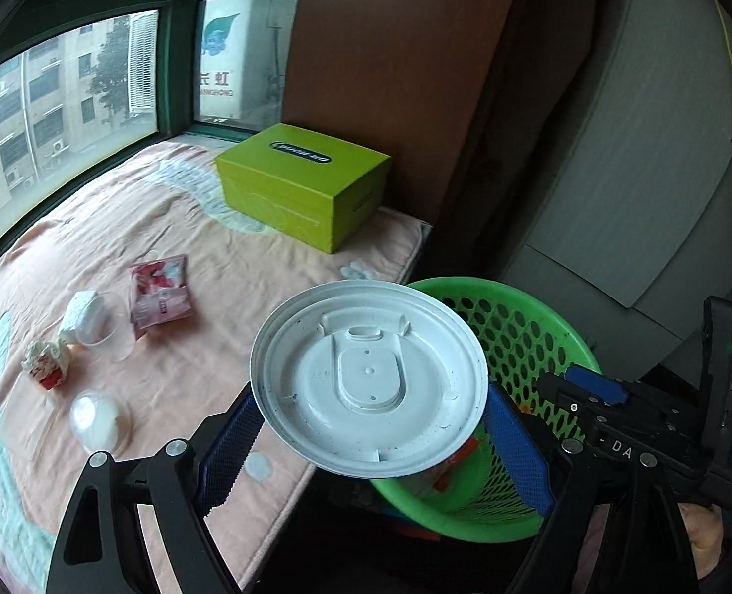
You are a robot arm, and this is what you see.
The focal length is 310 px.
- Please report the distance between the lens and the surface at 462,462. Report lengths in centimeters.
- Roughly 39.6cm.
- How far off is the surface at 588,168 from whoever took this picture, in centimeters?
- The surface at 588,168 sits about 46.1cm away.
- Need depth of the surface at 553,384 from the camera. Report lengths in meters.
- Roughly 0.171m from the viewpoint.
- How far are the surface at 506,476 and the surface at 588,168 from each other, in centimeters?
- It's about 58.7cm.
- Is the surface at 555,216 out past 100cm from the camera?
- Nope.
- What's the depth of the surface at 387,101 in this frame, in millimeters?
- Roughly 365mm.
